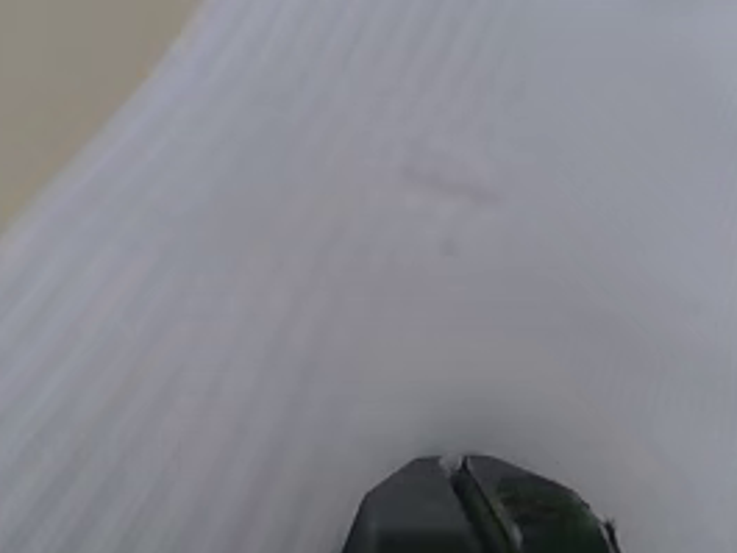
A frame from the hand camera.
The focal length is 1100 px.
**Question:** Estimate the real-world distance between the surface at 140,409 and the surface at 421,106. In centimetres, please. Roughly is fine. Return JSON.
**Answer:** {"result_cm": 5}

**Question:** Tell me the distance from the camera to the surface at 610,279. In centimetres, please. Roughly is fine. Return JSON.
**Answer:** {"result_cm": 11}

**Question:** What depth would a depth sensor at the camera report for the surface at 393,282, in centimetres? Roughly is fine. Return JSON.
**Answer:** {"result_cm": 10}

**Question:** checking depth order, the surface at 421,106 or the surface at 140,409 nearer the camera? Return JSON.
**Answer:** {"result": "surface at 140,409"}

**Question:** How far does the surface at 635,212 lie from the point of view of this shot, in centimetres? Roughly is fine. Return JSON.
**Answer:** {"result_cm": 11}

**Question:** From where this photo was taken, how far away is the surface at 209,182, in centimetres? Roughly is fine. Return JSON.
**Answer:** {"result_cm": 11}

**Question:** Could you estimate how far the surface at 187,79 is from the camera, in centimetres? Roughly is fine. Return JSON.
**Answer:** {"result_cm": 12}

